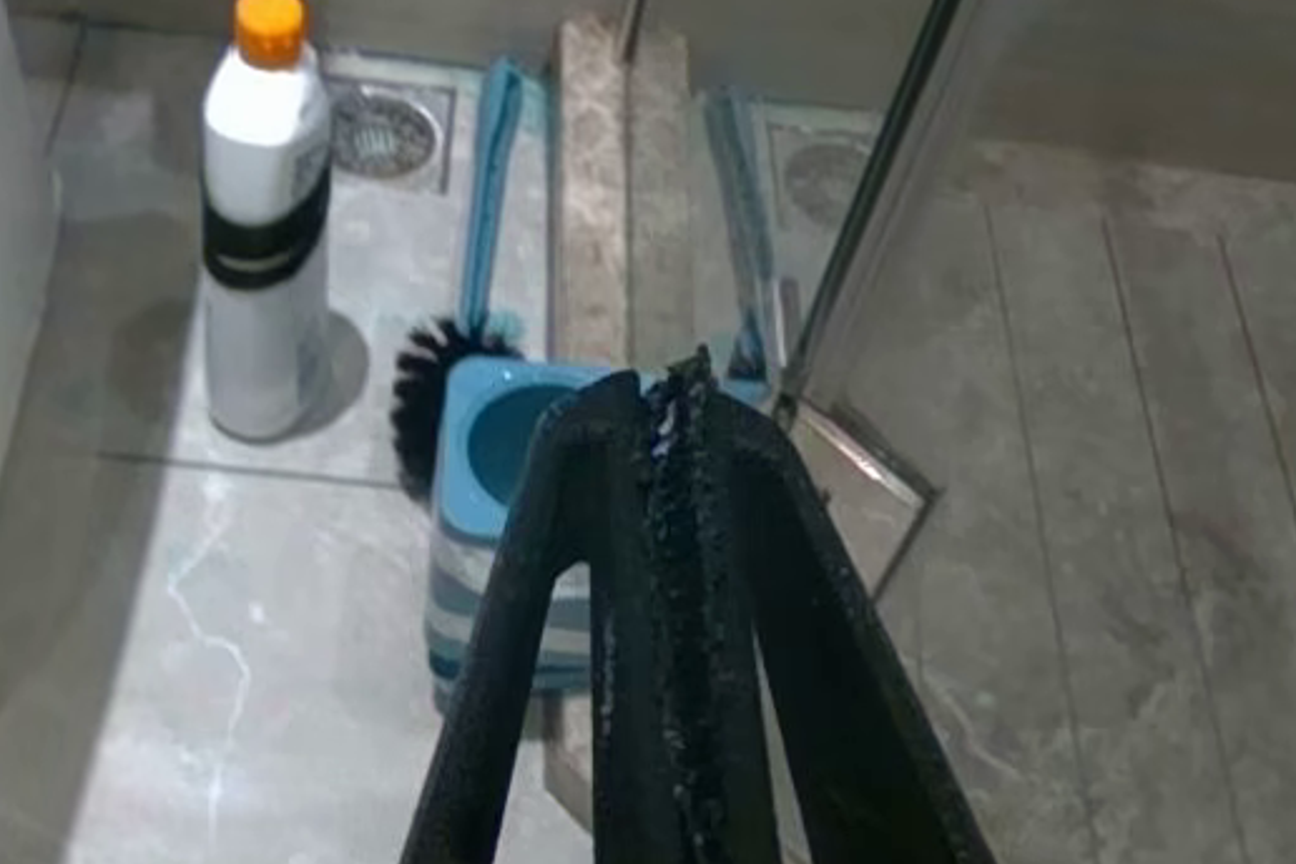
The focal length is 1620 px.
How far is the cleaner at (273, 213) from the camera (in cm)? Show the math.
Actual size: about 6.3 cm
Edges: (201, 212), (329, 214)
Size in the image = sqrt((329 - 201)^2 + (214 - 212)^2) = 128 px
Distance from the camera = focal length * actual size / size in the image = 1620 * 6.3 / 128 = 79.7 cm
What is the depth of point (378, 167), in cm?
103.7
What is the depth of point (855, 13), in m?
0.999
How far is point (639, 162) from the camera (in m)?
1.003
